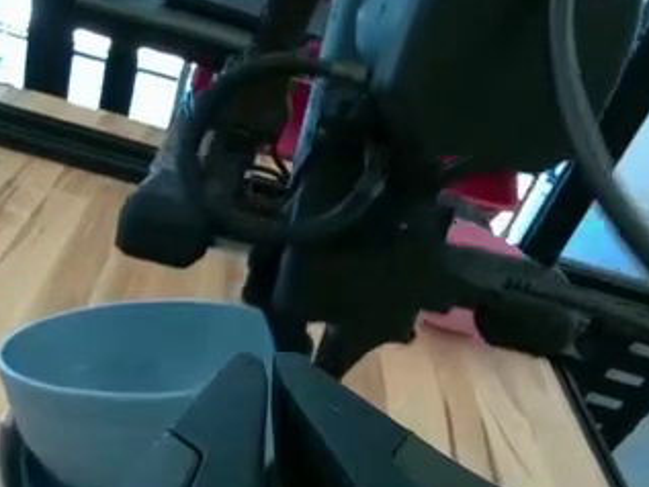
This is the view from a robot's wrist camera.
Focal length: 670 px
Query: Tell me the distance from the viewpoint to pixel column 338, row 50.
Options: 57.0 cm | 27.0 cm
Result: 27.0 cm
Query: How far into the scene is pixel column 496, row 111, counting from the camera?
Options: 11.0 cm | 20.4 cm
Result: 20.4 cm
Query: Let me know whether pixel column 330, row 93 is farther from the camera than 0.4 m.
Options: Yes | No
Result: No
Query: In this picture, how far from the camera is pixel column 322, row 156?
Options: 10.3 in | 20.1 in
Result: 10.3 in
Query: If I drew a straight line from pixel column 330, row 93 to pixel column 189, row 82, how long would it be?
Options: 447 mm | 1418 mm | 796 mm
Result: 796 mm
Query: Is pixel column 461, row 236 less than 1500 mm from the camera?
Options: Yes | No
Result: Yes
